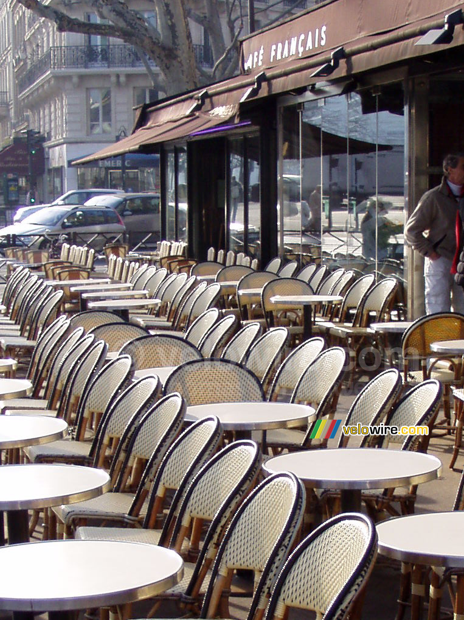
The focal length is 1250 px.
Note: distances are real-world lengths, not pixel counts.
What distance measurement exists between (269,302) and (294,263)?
3781mm

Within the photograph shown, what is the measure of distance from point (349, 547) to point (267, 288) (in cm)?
892

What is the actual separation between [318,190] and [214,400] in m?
9.98

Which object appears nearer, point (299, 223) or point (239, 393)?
point (239, 393)

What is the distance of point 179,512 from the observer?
4.39m

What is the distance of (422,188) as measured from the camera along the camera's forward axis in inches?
547

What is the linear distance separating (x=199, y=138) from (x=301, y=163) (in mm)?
6088

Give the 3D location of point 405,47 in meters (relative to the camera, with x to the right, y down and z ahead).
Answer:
(1.37, -2.06, 9.95)

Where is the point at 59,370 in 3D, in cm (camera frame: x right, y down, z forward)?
(-105, 37, 764)

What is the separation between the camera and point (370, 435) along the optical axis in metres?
5.66

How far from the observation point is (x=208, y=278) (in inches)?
604

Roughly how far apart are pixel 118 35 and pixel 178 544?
18555 millimetres

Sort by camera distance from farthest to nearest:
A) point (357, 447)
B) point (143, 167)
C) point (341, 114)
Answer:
point (143, 167) → point (341, 114) → point (357, 447)

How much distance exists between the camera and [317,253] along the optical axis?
16395 mm

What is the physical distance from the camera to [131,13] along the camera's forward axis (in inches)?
902

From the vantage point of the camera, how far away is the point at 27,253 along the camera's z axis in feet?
84.0

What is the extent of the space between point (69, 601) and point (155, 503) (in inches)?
69.6

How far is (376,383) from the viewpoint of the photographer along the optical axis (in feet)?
19.5

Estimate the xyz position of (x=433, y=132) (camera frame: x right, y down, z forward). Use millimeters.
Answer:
(2233, -1955, 13901)

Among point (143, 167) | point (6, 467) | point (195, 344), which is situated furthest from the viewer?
point (143, 167)

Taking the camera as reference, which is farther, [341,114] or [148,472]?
[341,114]

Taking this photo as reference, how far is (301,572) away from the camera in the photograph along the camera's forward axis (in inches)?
137

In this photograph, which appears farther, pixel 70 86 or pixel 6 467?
pixel 70 86
